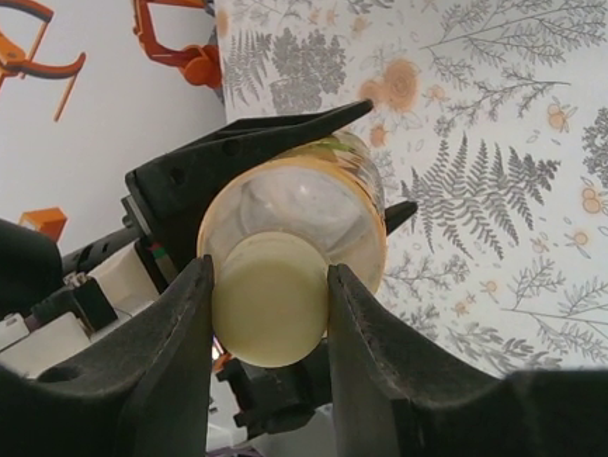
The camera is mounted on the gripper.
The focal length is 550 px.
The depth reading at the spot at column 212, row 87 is 0.852 m.
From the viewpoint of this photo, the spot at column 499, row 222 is 0.427 m away.
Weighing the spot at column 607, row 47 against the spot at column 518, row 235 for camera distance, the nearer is the spot at column 607, row 47.
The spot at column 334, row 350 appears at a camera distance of 0.132 m.
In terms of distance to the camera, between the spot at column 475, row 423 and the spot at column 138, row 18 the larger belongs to the spot at column 138, row 18.
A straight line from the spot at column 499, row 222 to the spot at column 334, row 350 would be 0.329 m long.
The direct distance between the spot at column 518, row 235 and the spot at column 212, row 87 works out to 0.577 m.
